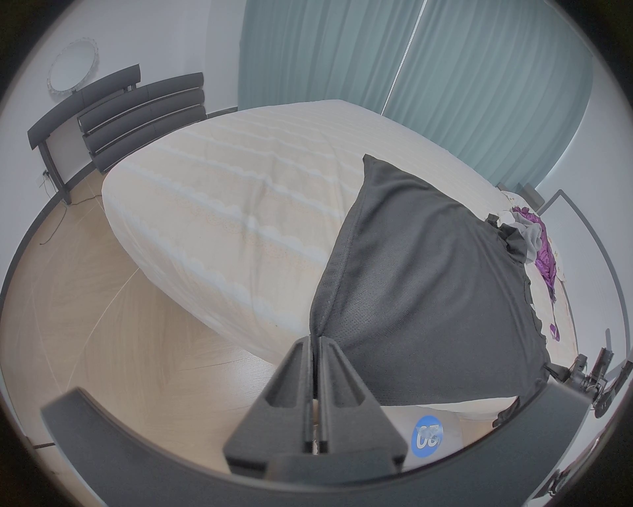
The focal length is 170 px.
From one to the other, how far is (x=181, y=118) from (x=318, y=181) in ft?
6.655

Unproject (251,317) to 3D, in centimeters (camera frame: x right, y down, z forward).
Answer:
(-6.3, 6.2, 15.5)

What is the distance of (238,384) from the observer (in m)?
0.404

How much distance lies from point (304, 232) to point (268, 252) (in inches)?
2.00

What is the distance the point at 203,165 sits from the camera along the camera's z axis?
23.6 cm

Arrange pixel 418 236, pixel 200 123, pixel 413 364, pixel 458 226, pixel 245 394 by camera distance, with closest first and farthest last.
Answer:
pixel 413 364 < pixel 418 236 < pixel 458 226 < pixel 200 123 < pixel 245 394

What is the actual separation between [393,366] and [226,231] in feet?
0.720

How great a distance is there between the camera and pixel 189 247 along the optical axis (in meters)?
0.164

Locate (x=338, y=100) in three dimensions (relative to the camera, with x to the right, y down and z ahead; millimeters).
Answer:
(159, -1106, 980)

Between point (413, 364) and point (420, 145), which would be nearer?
point (413, 364)

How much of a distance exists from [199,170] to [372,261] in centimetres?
29.1

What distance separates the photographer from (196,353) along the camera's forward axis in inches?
16.39

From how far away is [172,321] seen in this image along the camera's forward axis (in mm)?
444

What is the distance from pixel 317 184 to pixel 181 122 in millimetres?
2039

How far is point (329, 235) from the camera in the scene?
208 mm

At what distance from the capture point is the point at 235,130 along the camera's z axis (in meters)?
0.337

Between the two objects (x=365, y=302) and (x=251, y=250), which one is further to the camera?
(x=251, y=250)

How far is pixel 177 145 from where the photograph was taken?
25.8 cm

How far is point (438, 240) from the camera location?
0.765ft

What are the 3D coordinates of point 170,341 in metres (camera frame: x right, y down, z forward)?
(-0.473, 0.286, 0.410)

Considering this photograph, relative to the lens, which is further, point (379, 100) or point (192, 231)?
point (379, 100)

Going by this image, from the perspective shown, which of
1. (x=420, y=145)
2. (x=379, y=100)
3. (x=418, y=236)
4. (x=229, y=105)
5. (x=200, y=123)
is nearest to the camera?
(x=418, y=236)

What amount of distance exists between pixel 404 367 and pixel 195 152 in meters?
0.451
